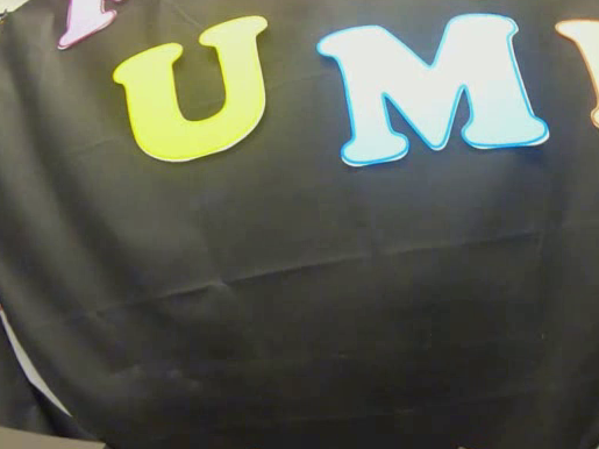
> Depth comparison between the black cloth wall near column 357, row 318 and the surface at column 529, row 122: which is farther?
The black cloth wall near column 357, row 318.
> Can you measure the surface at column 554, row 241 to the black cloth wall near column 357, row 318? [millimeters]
About 383 millimeters.
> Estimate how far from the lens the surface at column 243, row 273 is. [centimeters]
About 68.2 centimeters.
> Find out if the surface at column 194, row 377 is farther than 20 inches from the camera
Yes.
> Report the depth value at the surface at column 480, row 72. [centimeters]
About 53.3 centimeters.
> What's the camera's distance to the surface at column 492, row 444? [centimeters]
About 61.5 centimeters.
